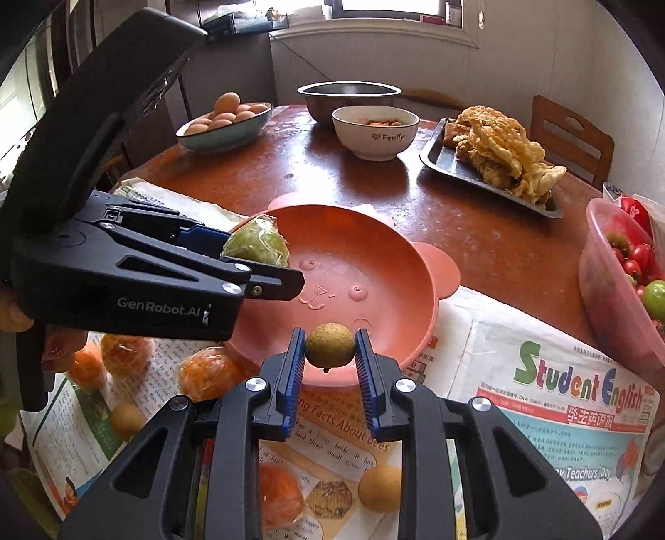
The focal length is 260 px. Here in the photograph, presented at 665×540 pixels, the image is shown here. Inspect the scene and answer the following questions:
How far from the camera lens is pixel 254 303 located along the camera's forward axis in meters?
0.165

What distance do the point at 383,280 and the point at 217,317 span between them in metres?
0.123

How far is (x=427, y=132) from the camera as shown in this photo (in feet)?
1.294

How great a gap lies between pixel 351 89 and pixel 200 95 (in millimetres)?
578

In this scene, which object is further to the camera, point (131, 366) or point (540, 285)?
point (540, 285)

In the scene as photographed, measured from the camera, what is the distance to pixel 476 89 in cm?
71.1

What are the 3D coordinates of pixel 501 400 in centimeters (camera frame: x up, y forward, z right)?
(-7.8, 11.7, 10.7)

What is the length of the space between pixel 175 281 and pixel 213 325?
1.9 centimetres

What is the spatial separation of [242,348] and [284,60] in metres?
1.275

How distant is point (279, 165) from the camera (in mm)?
314

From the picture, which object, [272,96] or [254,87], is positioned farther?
[272,96]

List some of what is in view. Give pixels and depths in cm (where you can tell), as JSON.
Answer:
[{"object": "steel basin", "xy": [349, 98], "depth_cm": 31.9}, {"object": "small round brownish fruit", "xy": [331, 345], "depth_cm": 10.8}, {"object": "round brown table", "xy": [478, 233], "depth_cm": 21.4}, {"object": "spread Student English newspaper", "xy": [561, 395]}, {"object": "orange-pink bowl", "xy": [374, 270], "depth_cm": 18.0}]

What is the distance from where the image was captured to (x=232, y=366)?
0.391 ft

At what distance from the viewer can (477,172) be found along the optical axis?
0.286m

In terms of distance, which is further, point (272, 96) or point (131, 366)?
point (272, 96)

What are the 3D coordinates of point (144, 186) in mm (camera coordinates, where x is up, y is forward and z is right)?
(138, 305, -290)

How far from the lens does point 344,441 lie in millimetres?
115

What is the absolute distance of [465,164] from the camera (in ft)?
0.992
